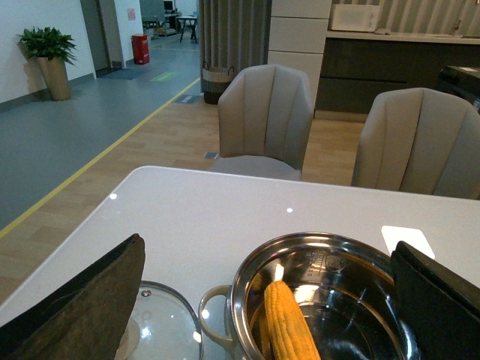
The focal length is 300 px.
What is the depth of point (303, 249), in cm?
41.3
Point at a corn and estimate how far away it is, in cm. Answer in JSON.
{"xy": [294, 344], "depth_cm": 31.0}
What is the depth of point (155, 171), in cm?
87.3
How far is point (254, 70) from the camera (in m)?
1.524
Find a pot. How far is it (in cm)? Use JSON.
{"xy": [339, 277], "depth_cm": 41.5}
